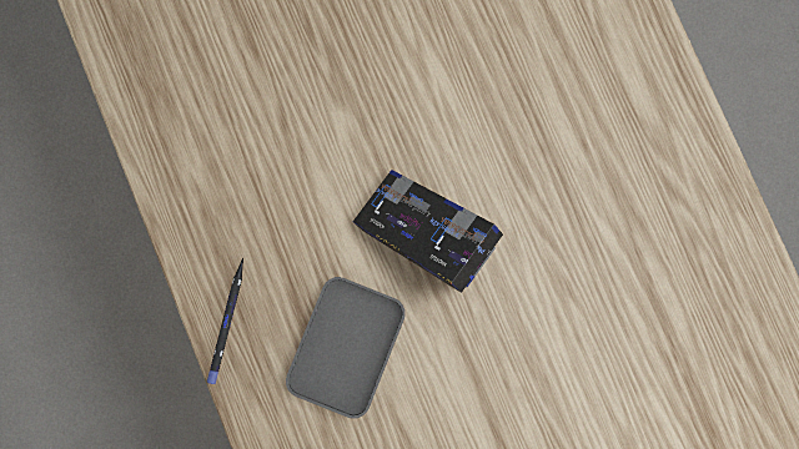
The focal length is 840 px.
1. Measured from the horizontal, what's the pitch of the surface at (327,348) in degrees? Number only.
0
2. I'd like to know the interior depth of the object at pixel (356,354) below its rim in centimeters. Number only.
1
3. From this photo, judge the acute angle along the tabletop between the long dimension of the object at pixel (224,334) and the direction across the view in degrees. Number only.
77
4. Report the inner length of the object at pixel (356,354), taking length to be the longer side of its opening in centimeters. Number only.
13
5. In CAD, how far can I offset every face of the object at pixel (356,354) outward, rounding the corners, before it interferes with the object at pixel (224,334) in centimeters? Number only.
7
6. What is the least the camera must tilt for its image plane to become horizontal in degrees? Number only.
7
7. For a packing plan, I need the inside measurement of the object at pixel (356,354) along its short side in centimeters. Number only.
9
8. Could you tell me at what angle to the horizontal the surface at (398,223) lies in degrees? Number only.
39
